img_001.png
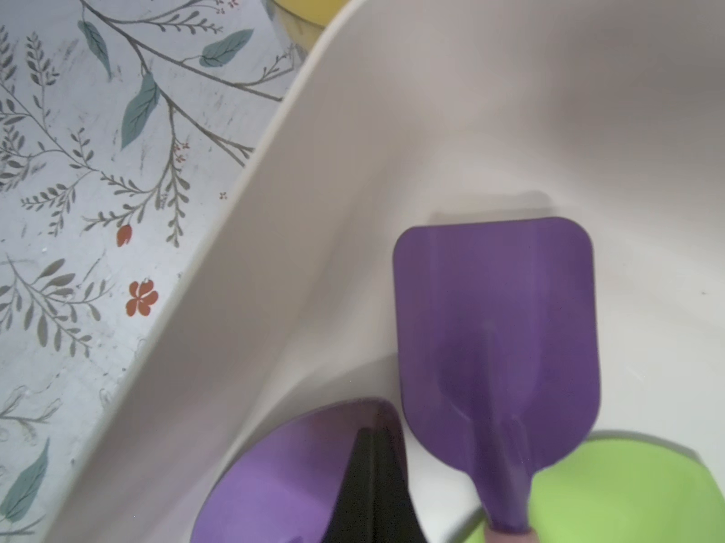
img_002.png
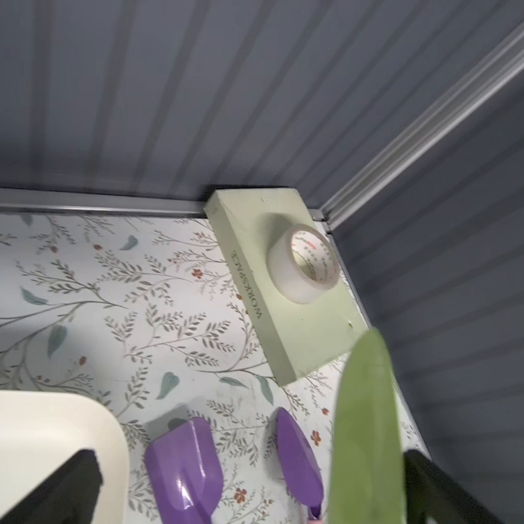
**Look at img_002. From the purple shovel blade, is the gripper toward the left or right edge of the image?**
right

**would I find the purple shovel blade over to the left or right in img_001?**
right

